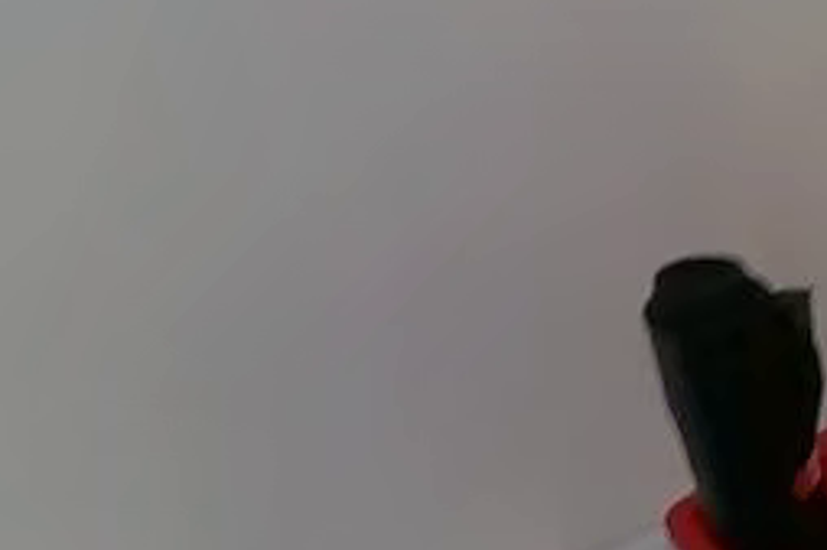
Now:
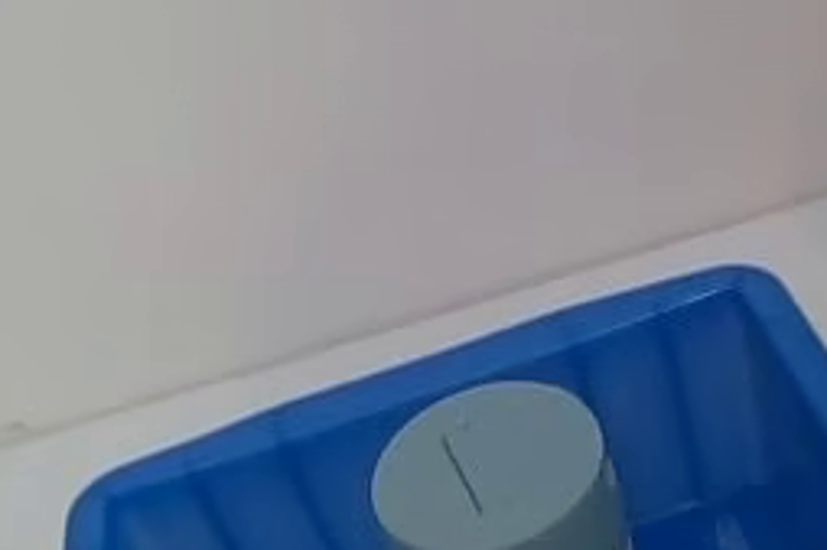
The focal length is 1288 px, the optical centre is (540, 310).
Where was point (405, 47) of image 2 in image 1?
[238, 483]
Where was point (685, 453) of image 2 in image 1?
out of view
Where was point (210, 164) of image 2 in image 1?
out of view
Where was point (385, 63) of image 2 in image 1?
[224, 498]
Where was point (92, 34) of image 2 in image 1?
out of view
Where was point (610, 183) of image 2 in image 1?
out of view
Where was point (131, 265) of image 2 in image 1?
out of view
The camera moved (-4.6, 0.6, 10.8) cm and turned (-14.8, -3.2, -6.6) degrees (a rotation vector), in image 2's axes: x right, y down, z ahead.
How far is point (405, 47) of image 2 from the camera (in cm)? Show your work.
In image 1: (238, 483)
Lens distortion: small
With the camera's turn undone = (238, 483) rotated by (14.8, 3.2, 6.6) degrees = (314, 117)
Parallax in x = 314 - 405 = -91 px
Pixels from centre = 314 - 540 = -226 px
Depth = (focal length * move right - pixels from centre * move ahead) / parallax = (1288 * (-4.6) - (-226) * 10.8) / (-91) = (-5924.8 - (-2440.8)) / (-91) = -3484 / (-91) = 38.3 cm
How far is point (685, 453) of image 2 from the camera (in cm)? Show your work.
In image 1: out of view, so can't triangulate
Estimated depth: about 32.9 cm
